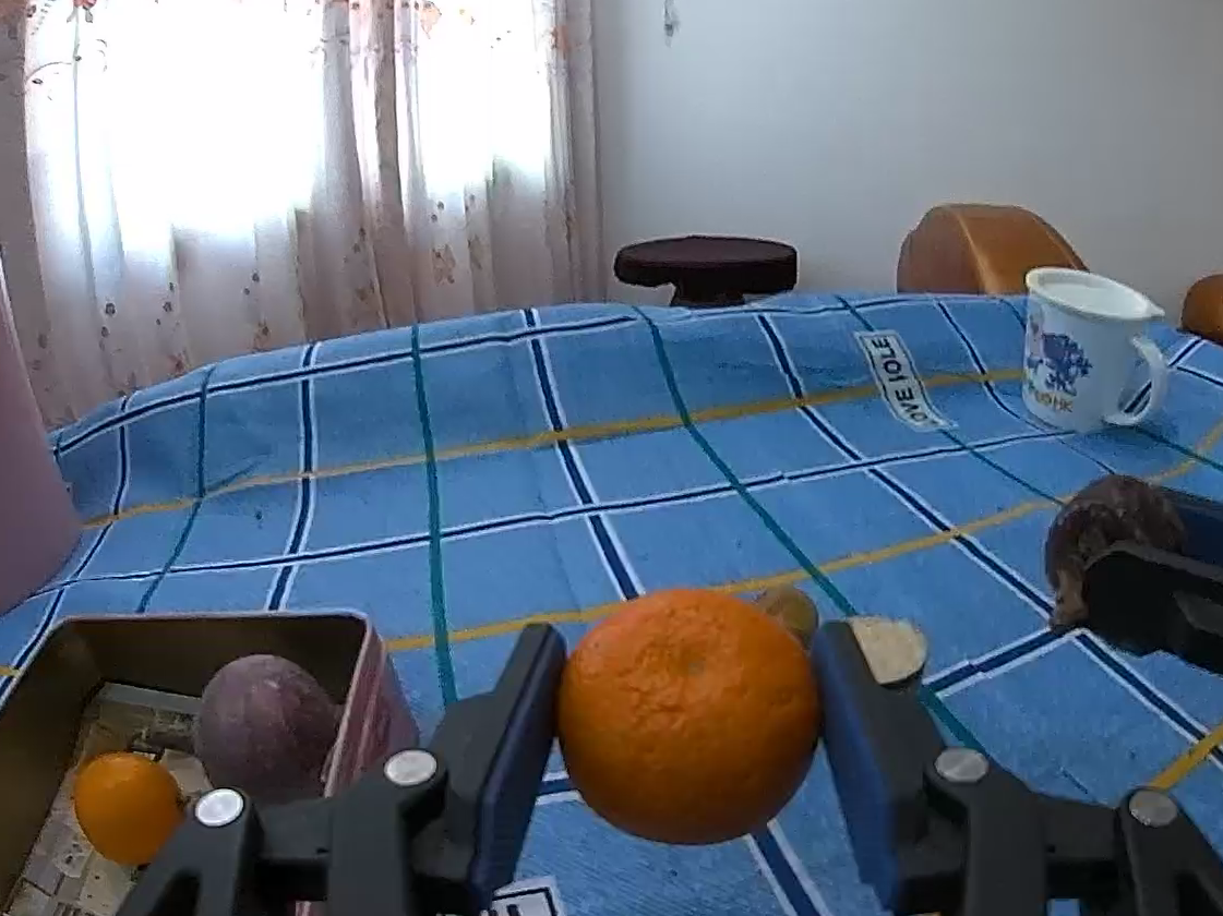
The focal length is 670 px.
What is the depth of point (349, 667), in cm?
18.7
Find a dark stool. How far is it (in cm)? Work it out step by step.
Location: (708, 268)
Edges: (614, 271), (796, 271)
Apparent size = 796 - 614 = 182 px
True size ~ 57.9 cm
Depth = focal length * true size / apparent size = 670 * 57.9 / 182 = 213.1 cm
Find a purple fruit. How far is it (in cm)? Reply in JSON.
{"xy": [266, 722], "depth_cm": 14.5}
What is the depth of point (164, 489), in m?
0.33
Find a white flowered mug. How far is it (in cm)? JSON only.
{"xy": [1084, 323], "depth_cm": 36.8}
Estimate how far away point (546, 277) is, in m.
2.09
